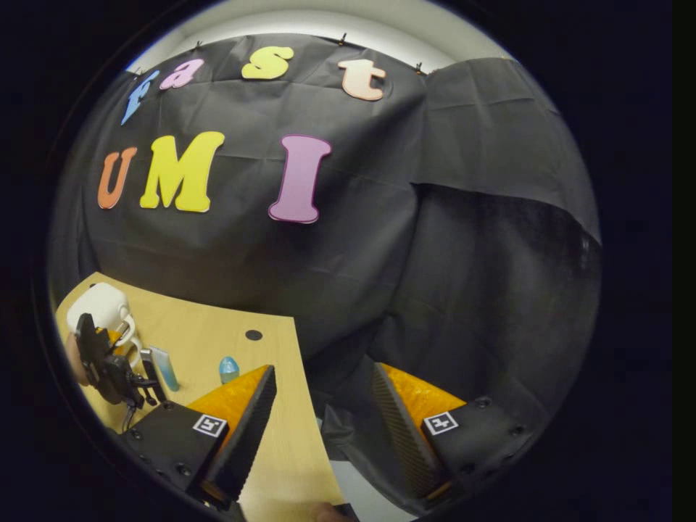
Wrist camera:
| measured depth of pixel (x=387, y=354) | 32.7 inches |
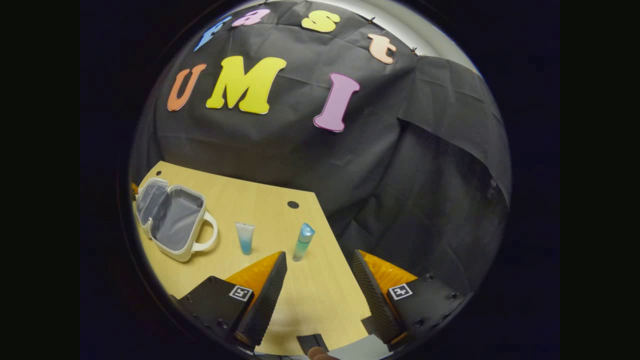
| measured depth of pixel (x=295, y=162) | 29.8 inches |
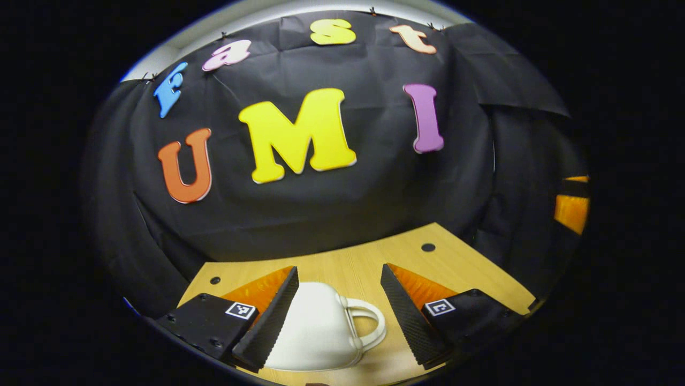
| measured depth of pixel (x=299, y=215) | 21.5 inches |
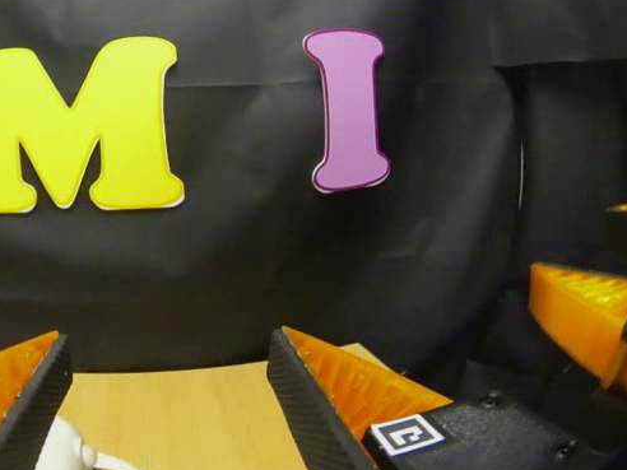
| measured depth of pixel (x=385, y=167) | 27.4 inches |
